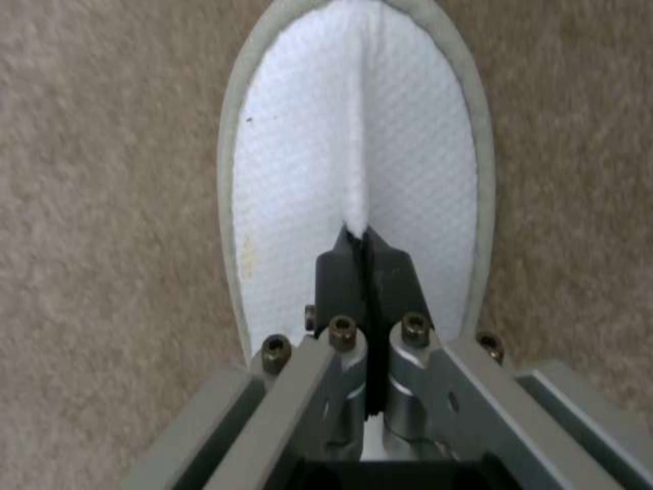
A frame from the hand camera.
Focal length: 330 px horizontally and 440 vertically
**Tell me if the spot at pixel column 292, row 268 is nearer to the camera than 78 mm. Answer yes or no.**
No

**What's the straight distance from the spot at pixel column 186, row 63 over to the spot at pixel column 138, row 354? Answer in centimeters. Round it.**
Approximately 13 cm

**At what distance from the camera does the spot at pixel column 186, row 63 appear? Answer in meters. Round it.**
Approximately 0.15 m

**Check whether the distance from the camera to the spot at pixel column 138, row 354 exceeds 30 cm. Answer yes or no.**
No

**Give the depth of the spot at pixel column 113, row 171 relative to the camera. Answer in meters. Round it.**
Approximately 0.17 m

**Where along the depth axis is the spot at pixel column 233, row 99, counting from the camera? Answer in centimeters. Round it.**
Approximately 14 cm

